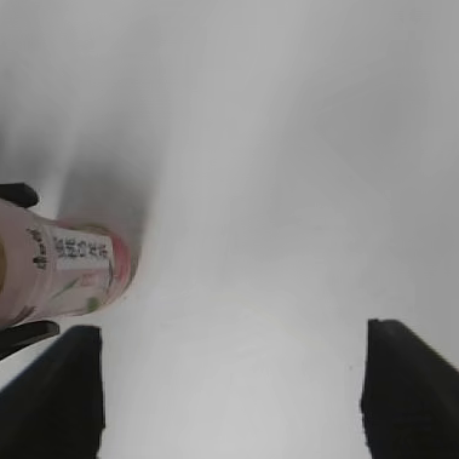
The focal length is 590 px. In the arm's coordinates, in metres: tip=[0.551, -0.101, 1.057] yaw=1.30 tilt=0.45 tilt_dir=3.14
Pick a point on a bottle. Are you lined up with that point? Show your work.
Bottle: pixel (9, 273)
Spot straight below the gripper: (280, 282)
Error right in the picture ≈ -0.105 m
Error up in the picture ≈ 0.015 m
Picture right, in the arm's axes = (cos(yaw), sin(yaw)) = (cos(1.30), sin(1.30)) = (0.267, 0.964)
Picture up, in the arm's axes = (-sin(yaw), cos(yaw)) = (-0.964, 0.267)
Move = error right × picture right + error up × picture up = -0.105 × (0.267, 0.964) + 0.015 × (-0.964, 0.267) = (-0.042, -0.097) m
Target = tip + move = (0.551, -0.101) + (-0.042, -0.097) = (0.509, -0.198) m
Length of the move = √((-0.042)² + (-0.097)²) = 0.106 m
Lined up (within 0.02 m)? 0.106 ≥ 0.02, so no
